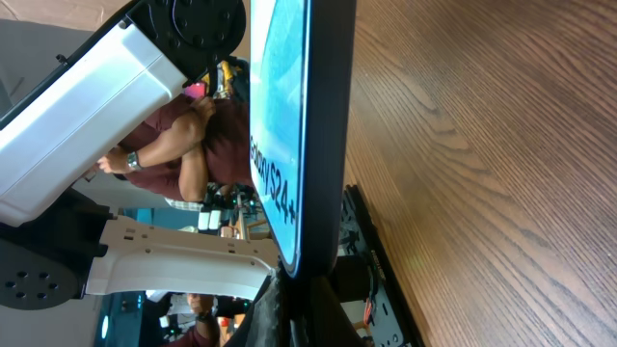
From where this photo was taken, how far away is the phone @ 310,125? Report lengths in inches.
Roughly 2.2 in.
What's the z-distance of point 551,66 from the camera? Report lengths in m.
It's 0.251 m away.
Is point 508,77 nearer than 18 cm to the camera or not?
no
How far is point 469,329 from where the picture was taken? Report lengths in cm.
I'd estimate 31.8 cm.
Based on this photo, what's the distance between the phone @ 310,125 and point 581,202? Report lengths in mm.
Around 269 mm, point to point.
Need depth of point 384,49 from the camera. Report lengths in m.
Roughly 0.477 m.
